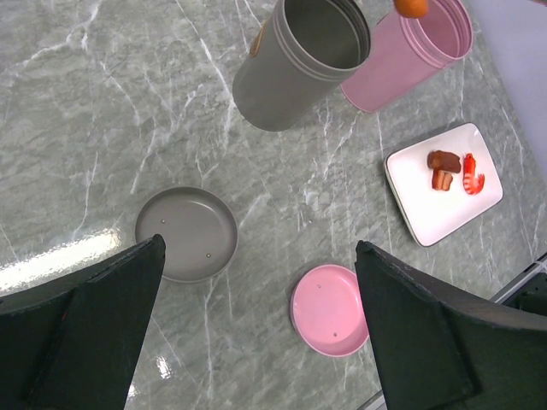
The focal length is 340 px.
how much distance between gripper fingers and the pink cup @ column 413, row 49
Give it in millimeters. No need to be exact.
381
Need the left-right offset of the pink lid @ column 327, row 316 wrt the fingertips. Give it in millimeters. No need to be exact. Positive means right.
77
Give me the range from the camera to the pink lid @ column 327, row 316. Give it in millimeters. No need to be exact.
435
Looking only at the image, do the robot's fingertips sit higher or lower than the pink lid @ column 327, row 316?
higher
